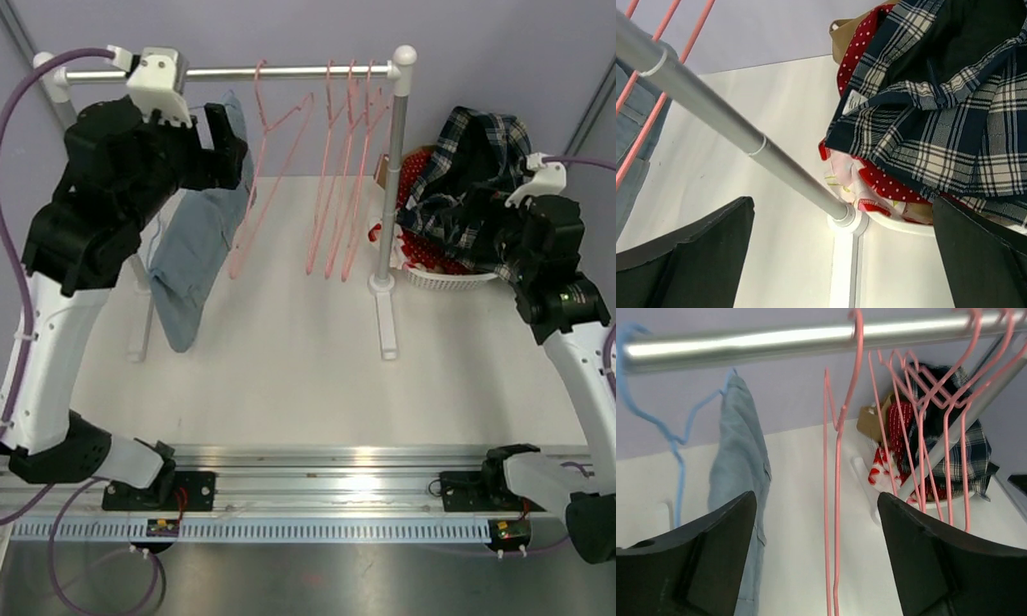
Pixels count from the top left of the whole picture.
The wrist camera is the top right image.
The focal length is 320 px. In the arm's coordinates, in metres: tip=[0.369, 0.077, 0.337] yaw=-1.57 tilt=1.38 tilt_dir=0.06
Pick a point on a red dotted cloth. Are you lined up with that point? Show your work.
Red dotted cloth: pixel (857, 46)
Where the gripper would land if lowered vertically: (918, 288)
Gap right in the image ≈ -0.017 m
Gap up in the image ≈ 0.231 m
Image right, in the arm's axes = (cos(yaw), sin(yaw)) = (cos(-1.57), sin(-1.57)) = (0.001, -1.000)
Image up, in the arm's axes = (-sin(yaw), cos(yaw)) = (1.000, 0.001)
Move = gap right · image right + gap up · image up = -0.017 · (0.001, -1.000) + 0.231 · (1.000, 0.001) = (0.231, 0.017) m
New position = tip + move = (0.369, 0.077) + (0.231, 0.017) = (0.600, 0.094) m
Length of the move = √(0.231² + 0.017²) = 0.232 m
Lined up (within 0.02 m)? 0.232 ≥ 0.02, so no
